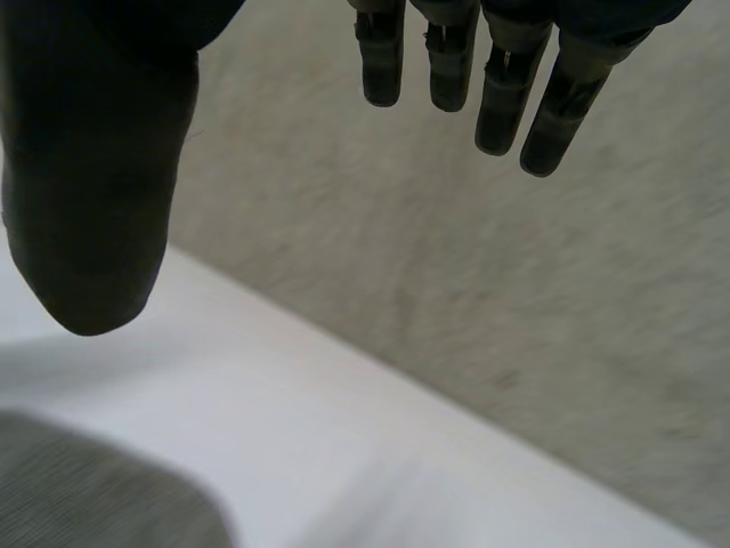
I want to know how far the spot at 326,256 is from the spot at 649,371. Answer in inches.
19.1
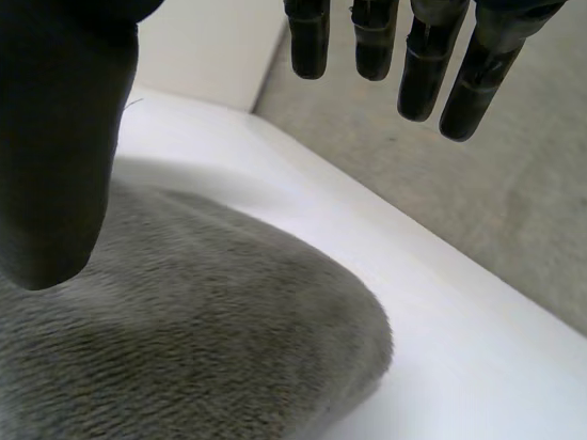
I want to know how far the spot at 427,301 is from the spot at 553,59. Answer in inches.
15.0
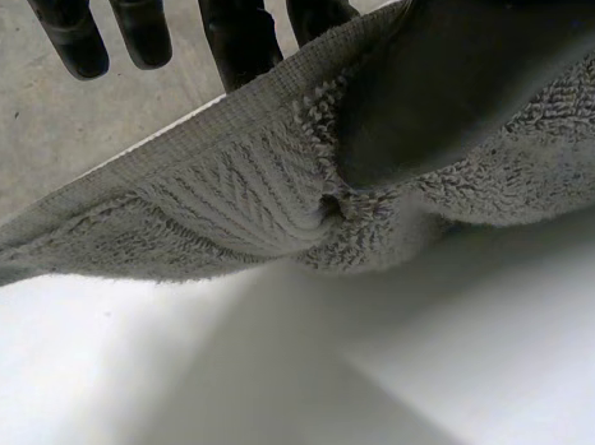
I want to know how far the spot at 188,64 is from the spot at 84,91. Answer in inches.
5.5
